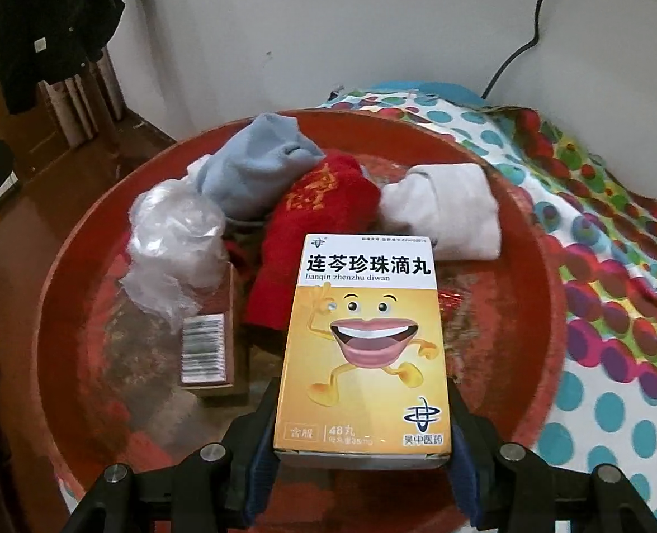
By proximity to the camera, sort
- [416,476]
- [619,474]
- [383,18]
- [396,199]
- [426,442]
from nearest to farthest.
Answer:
1. [619,474]
2. [426,442]
3. [416,476]
4. [396,199]
5. [383,18]

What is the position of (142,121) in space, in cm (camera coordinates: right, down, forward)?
(-117.9, -92.6, 179.7)

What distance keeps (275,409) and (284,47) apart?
0.63m

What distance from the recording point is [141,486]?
64 millimetres

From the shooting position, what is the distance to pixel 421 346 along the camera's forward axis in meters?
0.10

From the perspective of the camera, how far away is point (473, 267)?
0.20 m

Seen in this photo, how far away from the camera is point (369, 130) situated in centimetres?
27.7

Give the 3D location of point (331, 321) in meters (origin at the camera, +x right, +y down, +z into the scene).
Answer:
(0.001, 0.018, 0.112)

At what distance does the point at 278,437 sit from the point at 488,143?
27.8 centimetres

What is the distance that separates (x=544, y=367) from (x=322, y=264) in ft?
0.34

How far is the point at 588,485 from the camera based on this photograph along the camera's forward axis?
5.3 centimetres

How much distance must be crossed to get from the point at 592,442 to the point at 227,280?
212 millimetres

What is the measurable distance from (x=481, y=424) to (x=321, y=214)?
0.11 m

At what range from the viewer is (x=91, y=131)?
191.7 cm

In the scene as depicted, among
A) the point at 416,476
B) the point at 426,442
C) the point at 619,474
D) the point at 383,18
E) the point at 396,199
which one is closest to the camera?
the point at 619,474

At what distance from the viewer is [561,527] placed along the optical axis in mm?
101

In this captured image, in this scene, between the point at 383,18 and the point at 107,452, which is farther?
the point at 383,18

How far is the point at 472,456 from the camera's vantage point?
2.71 inches

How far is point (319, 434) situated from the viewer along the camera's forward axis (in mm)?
87

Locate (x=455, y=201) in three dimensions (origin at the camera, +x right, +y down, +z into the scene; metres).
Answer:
(0.069, -0.037, 0.178)

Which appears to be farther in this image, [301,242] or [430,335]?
[301,242]

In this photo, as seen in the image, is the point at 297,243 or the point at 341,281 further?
the point at 297,243

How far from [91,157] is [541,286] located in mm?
2417
